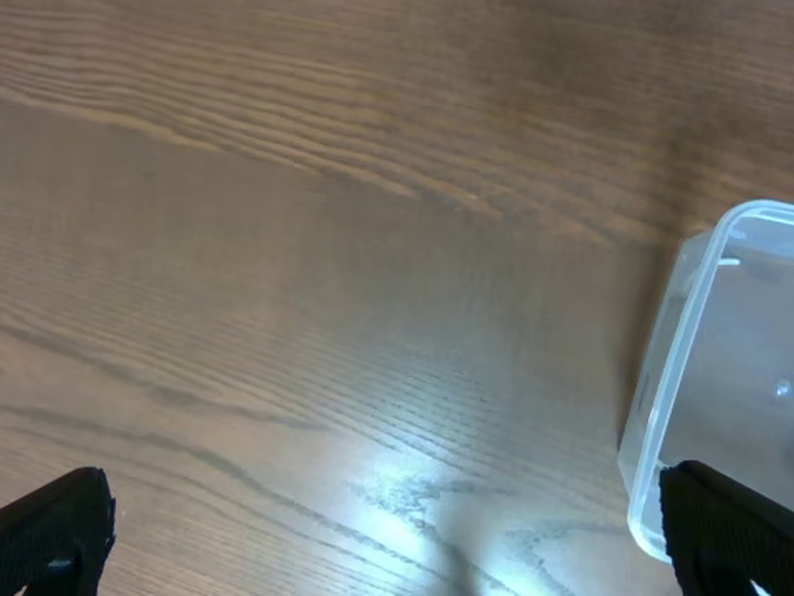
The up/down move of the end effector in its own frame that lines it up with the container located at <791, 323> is 9.3 cm down.
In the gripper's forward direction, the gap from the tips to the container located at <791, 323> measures 23.0 cm.
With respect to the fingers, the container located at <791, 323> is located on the right.
